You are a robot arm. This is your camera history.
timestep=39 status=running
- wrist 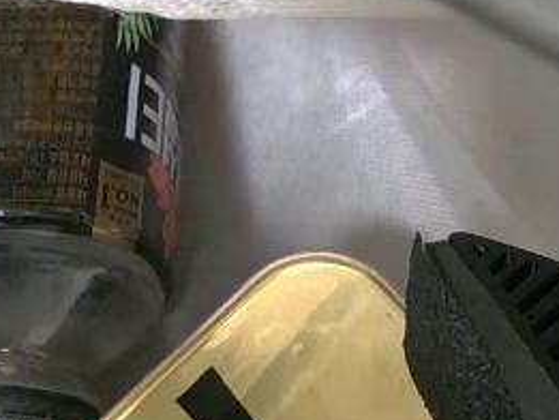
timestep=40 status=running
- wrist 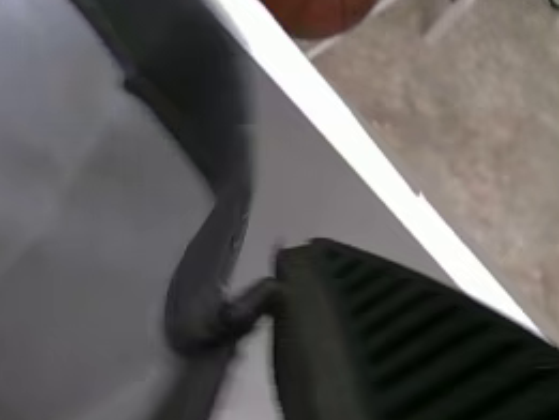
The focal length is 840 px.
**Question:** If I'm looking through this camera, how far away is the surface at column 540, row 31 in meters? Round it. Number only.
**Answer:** 1.92

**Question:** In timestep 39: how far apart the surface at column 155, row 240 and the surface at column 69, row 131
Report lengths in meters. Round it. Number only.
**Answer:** 0.03

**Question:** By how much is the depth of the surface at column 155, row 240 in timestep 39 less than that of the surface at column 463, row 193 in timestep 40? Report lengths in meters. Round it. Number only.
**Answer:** 1.45

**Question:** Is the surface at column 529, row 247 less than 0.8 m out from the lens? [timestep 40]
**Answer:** no

